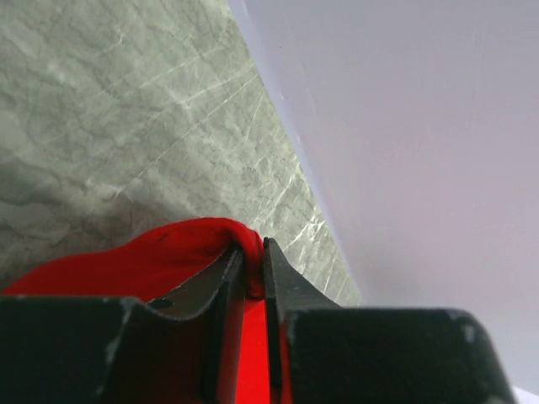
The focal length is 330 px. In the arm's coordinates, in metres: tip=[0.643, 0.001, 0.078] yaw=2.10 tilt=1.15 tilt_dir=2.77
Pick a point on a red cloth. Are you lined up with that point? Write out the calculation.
Red cloth: at (163, 257)
Where the gripper would land if lowered straight down: (167, 222)
Error right in the image ≈ -0.027 m
Error up in the image ≈ -0.004 m
Image right, in the arm's axes = (cos(yaw), sin(yaw)) = (cos(2.10), sin(2.10)) = (-0.505, 0.863)
Image up, in the arm's axes = (-sin(yaw), cos(yaw)) = (-0.863, -0.505)
Move = error right × image right + error up × image up = -0.027 × (-0.505, 0.863) + (-0.004) × (-0.863, -0.505) = (0.017, -0.021) m
New position = tip + move = (0.643, 0.001) + (0.017, -0.021) = (0.660, -0.020) m
Distance to move = √(0.017² + (-0.021)²) = 0.027 m
Lined up (within 0.02 m)? 0.027 ≥ 0.02, so no
